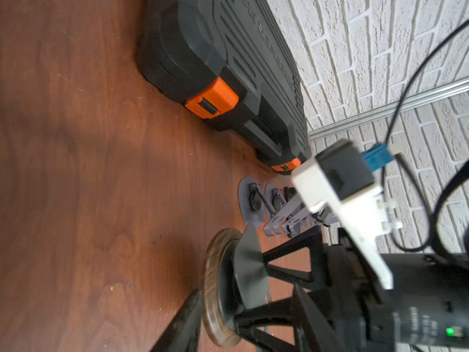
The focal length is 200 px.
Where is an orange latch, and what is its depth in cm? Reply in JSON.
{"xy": [217, 99], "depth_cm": 21.8}
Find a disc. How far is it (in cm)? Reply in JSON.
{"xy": [217, 281], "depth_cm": 15.9}
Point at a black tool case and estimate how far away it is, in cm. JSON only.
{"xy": [215, 56], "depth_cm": 18.4}
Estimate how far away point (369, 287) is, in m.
0.144
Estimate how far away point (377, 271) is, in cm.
14.0
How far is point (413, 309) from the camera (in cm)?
13.2
